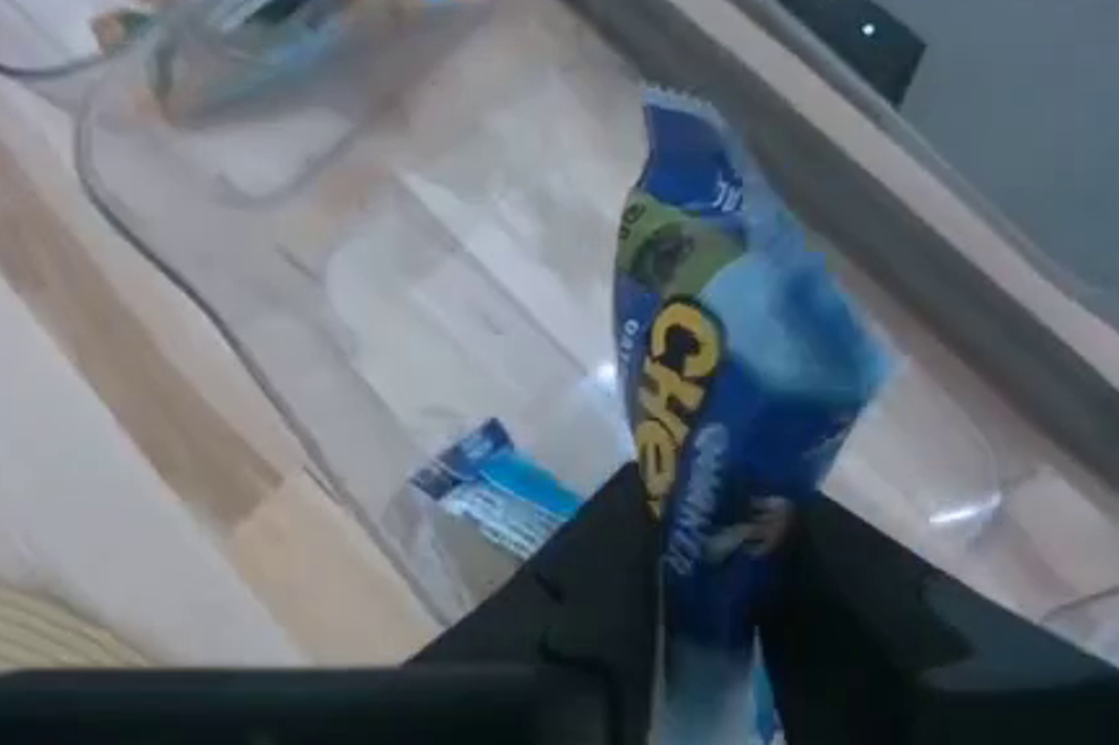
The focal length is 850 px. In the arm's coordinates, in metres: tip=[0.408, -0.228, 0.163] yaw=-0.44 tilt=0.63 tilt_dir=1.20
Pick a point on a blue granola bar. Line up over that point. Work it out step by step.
Blue granola bar: pixel (704, 401)
Where the gripper would land: (703, 493)
Offset right in the image ~ 0.000 m
Offset up in the image ~ 0.005 m
Image right, in the arm's axes = (cos(yaw), sin(yaw)) = (cos(-0.44), sin(-0.44)) = (0.905, -0.426)
Image up, in the arm's axes = (-sin(yaw), cos(yaw)) = (0.426, 0.905)
Move = offset right * image right + offset up * image up = 0.000 * (0.905, -0.426) + 0.005 * (0.426, 0.905) = (0.002, 0.005) m
Target = tip + move = (0.408, -0.228) + (0.002, 0.005) = (0.410, -0.223) m
Length of the move = sqrt(0.002**2 + 0.005**2) = 0.005 m
Lined up before the move (within 0.02 m)? 0.005 < 0.02, so yes
